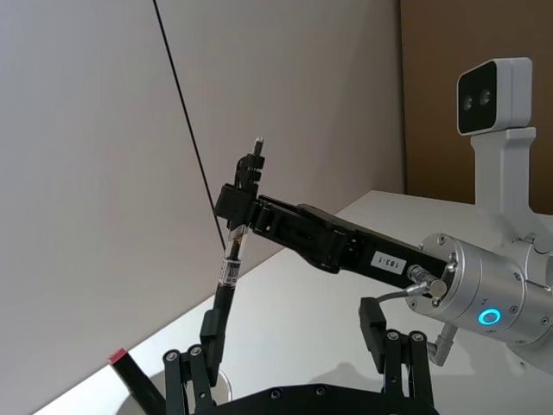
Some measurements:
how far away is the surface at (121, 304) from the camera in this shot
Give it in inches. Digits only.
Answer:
17.8
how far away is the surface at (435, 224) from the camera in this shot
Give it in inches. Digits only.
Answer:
24.7
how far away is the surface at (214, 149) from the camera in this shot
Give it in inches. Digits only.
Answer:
20.1
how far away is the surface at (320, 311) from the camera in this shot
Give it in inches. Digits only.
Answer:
18.5
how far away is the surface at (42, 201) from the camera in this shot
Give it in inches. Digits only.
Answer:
14.7
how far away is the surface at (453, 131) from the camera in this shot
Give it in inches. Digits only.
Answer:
29.2
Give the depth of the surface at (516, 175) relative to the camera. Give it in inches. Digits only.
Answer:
8.7
